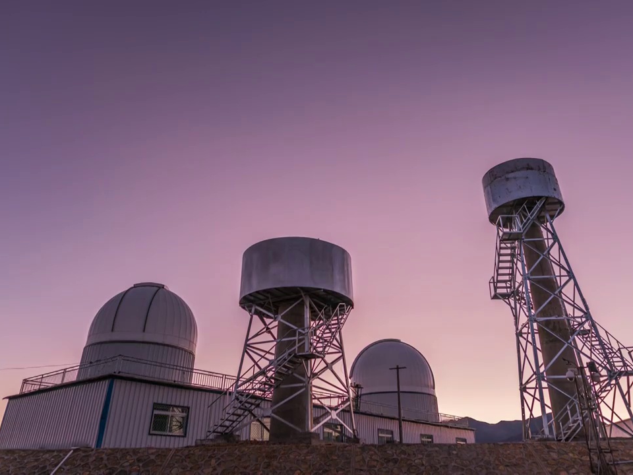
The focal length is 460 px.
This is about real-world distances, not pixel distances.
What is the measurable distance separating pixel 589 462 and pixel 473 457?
3.30 meters

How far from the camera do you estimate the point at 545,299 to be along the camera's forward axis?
22.1 meters

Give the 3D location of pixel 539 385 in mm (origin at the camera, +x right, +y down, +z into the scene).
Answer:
(9309, 6175, 19059)

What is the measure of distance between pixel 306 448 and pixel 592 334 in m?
13.6

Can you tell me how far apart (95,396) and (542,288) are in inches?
800

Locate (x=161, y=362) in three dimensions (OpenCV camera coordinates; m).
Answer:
(-8.56, 6.94, 25.80)

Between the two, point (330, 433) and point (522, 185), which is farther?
point (330, 433)

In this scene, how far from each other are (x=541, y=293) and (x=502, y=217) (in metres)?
4.33

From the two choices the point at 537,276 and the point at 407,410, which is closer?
the point at 537,276

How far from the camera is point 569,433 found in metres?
19.0

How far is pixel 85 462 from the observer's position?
56.4ft

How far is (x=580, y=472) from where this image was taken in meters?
12.9

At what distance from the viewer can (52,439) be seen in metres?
21.3

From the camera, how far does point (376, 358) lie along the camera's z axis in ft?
131

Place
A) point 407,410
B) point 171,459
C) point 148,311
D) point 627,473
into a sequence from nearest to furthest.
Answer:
1. point 627,473
2. point 171,459
3. point 148,311
4. point 407,410

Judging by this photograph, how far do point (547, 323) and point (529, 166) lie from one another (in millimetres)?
7786

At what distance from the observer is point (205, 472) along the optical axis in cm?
1525

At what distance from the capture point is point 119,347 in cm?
2560

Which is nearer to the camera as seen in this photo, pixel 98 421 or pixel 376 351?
pixel 98 421

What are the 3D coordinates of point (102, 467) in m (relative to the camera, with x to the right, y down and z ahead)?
(-7.64, 8.22, 16.67)

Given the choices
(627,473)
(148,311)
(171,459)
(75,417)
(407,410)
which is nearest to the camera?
(627,473)

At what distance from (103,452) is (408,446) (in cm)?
1155

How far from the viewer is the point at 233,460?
15761mm
